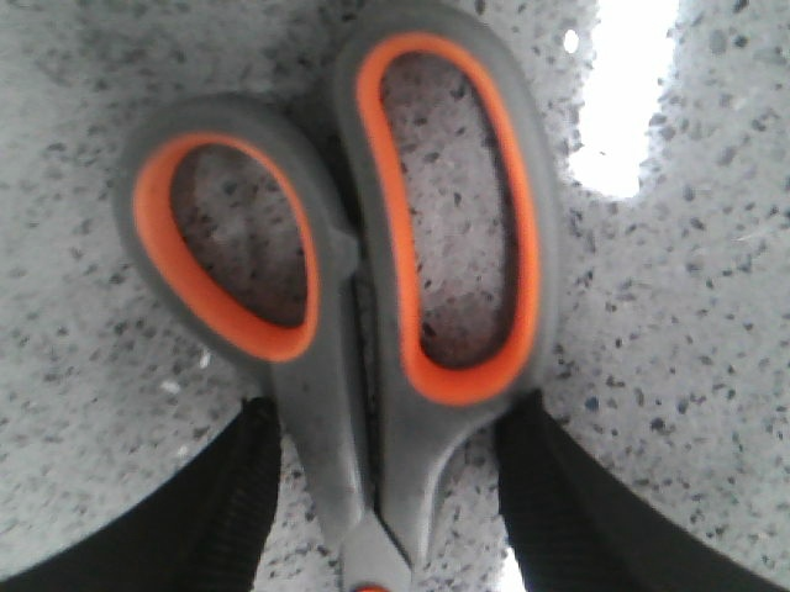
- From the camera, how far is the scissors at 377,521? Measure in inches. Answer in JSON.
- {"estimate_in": 4.7}
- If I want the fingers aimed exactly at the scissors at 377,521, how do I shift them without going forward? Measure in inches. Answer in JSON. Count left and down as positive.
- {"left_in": 0.1, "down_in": 0.6}
